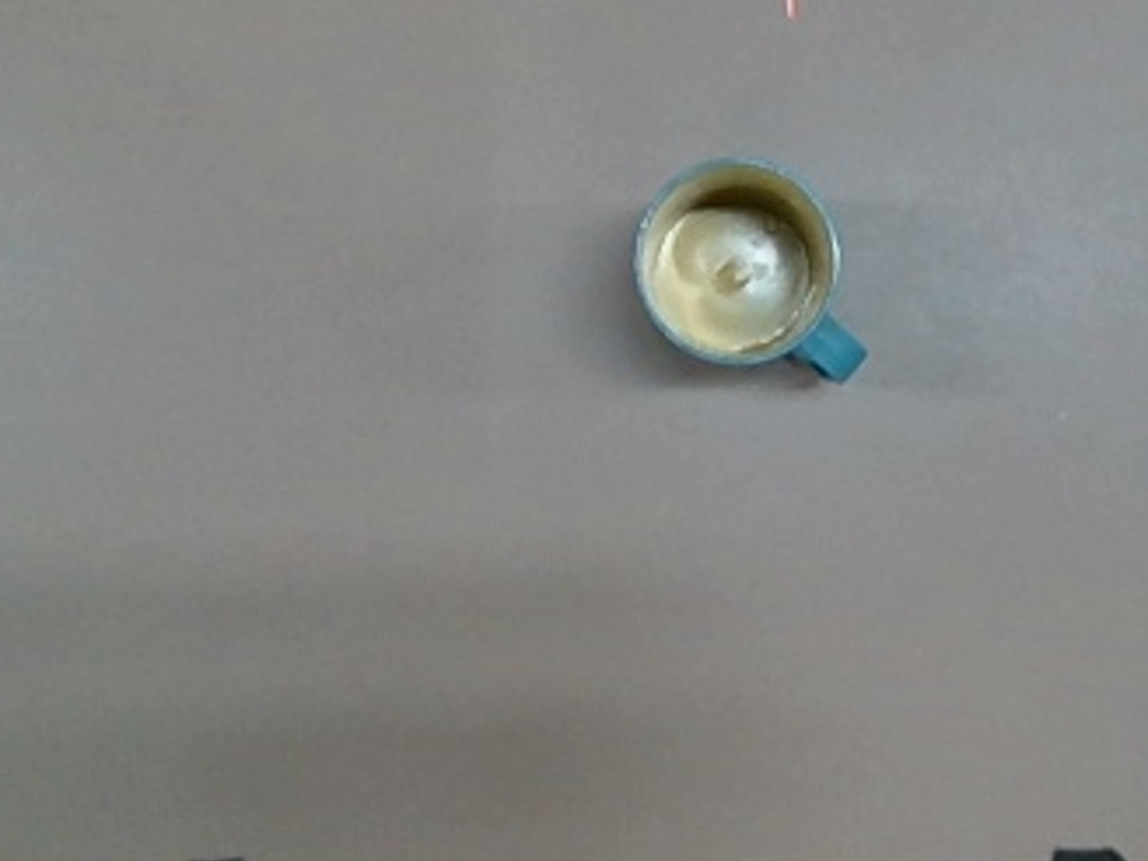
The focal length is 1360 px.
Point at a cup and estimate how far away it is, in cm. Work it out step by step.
Position in the image: (740, 257)
Endpoints: (635, 247), (839, 276)
Size in the image = sqrt((839 - 635)^2 + (276 - 247)^2) = 206 px
Actual size ≈ 9.1 cm
Distance from the camera = focal length * actual size / size in the image = 1360 * 9.1 / 206 = 60.1 cm
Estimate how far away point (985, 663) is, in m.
0.638
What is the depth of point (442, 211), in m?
0.635
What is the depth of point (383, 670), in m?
0.636
